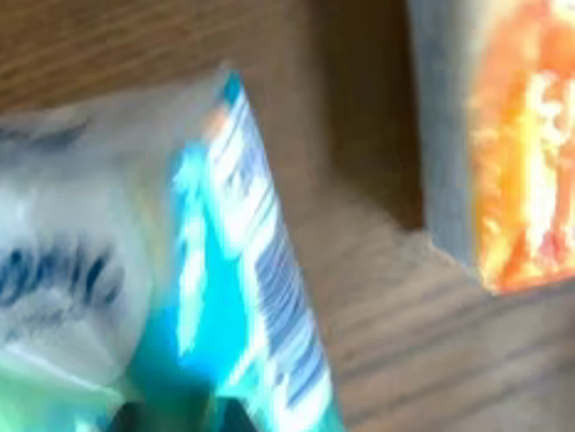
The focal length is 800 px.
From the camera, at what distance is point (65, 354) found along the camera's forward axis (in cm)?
9.3

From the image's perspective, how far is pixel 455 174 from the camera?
15.2 centimetres

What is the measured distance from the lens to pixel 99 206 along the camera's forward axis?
0.088 meters

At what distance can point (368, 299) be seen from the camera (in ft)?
0.590

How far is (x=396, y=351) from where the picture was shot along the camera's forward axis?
0.609 ft

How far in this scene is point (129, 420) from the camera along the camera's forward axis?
87 mm

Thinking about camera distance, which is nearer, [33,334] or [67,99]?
[33,334]

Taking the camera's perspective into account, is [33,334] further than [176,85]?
No

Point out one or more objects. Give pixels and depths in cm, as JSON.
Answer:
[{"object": "tilted green pack", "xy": [112, 329], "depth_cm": 9.0}]

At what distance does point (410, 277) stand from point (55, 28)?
9.3 cm

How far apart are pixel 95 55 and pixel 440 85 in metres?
0.064

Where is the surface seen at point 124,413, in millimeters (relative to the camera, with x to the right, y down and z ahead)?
(-18, 22, 88)

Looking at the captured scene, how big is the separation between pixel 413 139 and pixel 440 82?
25mm

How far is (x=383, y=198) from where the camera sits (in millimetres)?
174

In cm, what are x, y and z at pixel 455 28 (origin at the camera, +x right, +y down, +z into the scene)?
(2.8, -3.2, 14.0)

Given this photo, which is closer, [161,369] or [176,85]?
[161,369]

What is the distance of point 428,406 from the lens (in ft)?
0.630

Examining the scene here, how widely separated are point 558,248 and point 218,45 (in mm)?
74
